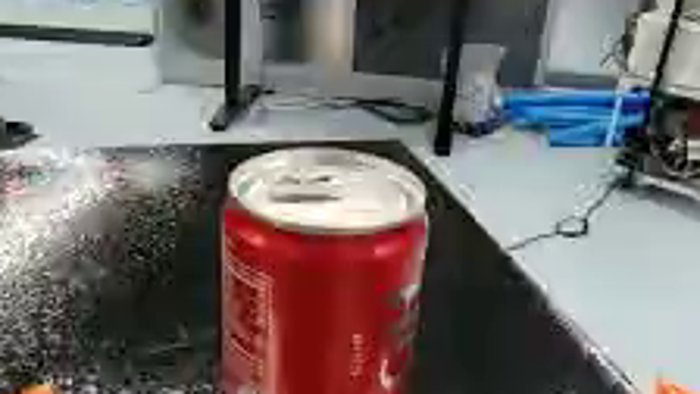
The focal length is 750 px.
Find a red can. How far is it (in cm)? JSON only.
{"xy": [317, 354], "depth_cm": 19.7}
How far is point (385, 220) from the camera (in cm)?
19.1
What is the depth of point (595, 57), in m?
3.11
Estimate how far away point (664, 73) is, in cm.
247.2
